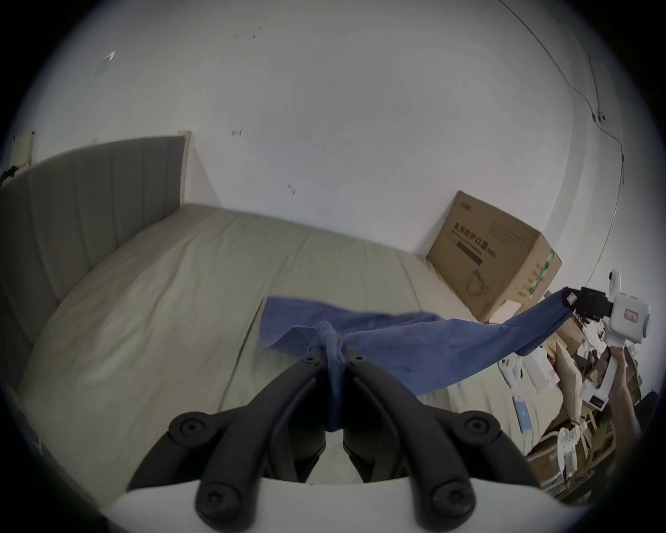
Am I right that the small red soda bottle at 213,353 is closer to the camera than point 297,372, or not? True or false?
can't see any small red soda bottle

